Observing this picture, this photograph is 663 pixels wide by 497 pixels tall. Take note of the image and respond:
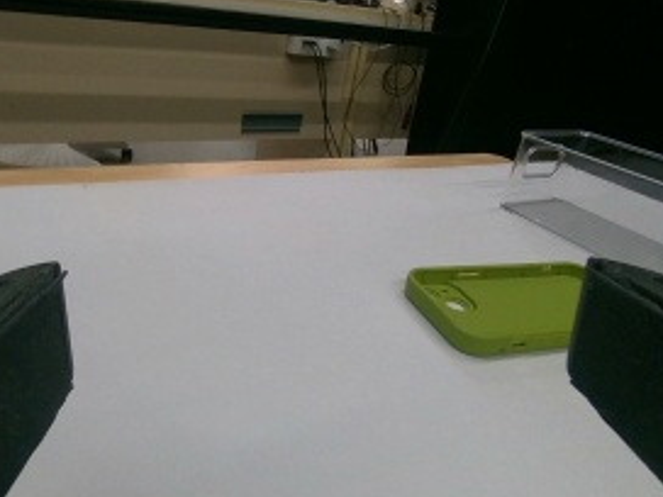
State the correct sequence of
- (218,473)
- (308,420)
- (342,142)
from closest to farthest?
1. (218,473)
2. (308,420)
3. (342,142)

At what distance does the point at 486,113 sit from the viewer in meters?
1.595

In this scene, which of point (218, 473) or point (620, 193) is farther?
point (620, 193)

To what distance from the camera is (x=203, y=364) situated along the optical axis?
0.248 metres

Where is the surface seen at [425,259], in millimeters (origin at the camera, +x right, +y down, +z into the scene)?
(67, 8, 400)

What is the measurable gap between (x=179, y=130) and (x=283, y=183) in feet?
3.751

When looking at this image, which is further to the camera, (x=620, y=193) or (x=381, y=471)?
(x=620, y=193)

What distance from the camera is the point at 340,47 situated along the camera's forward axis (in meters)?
1.653

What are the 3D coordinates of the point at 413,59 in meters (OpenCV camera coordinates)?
(0.268, -0.633, 1.817)

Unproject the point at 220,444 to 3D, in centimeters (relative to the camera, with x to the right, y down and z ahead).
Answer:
(-4.5, 7.9, 20.8)

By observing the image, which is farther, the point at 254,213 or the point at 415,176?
the point at 415,176

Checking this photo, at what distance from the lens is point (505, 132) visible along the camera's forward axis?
5.302 ft

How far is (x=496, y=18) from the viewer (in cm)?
149.6

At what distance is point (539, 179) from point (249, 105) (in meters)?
1.234

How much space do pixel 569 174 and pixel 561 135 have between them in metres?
0.071

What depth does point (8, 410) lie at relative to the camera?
2.65 inches

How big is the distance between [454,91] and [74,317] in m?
1.515

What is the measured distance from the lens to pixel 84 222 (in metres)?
0.353

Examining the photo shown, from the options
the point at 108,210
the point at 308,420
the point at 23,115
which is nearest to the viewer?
the point at 308,420

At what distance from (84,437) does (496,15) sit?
61.95 inches

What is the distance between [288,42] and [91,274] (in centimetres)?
140.9

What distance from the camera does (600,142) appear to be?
0.542 metres

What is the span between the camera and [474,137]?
1634 mm
